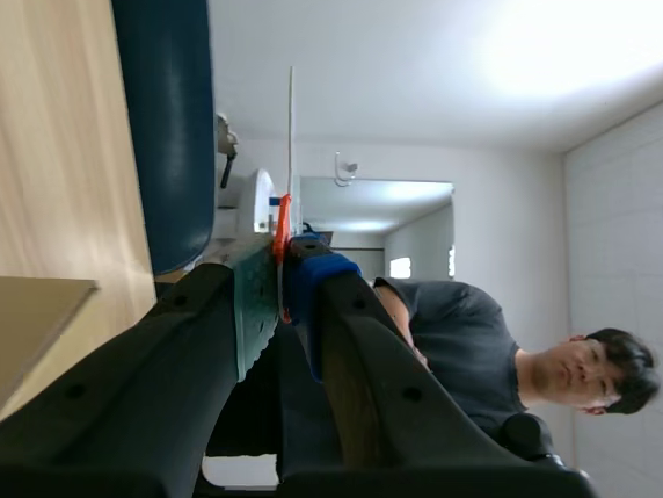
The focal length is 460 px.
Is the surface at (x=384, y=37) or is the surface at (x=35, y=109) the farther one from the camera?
surface at (x=384, y=37)
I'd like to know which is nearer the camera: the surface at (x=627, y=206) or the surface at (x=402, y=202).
surface at (x=627, y=206)
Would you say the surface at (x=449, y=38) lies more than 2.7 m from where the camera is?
no
